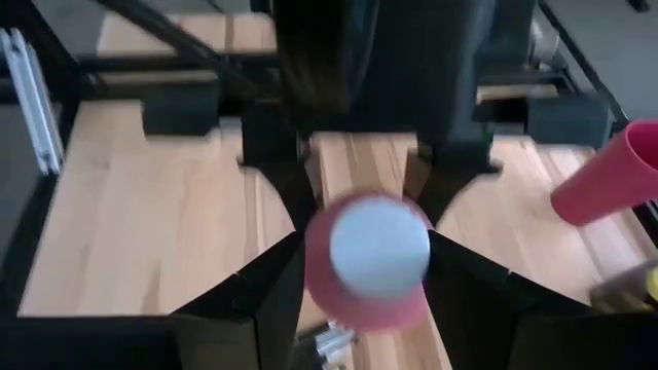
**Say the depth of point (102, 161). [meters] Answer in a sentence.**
The camera is separated from point (102, 161) by 0.409 m.

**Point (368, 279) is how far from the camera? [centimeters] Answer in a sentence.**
The camera sees point (368, 279) at a depth of 9.2 cm.

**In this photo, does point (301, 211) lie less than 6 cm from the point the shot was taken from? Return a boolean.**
false

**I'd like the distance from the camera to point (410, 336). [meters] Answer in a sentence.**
The estimated depth of point (410, 336) from the camera is 0.343 m.

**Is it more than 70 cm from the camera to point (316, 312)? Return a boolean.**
false

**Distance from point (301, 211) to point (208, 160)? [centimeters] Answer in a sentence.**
The estimated distance from point (301, 211) to point (208, 160) is 31.1 cm.

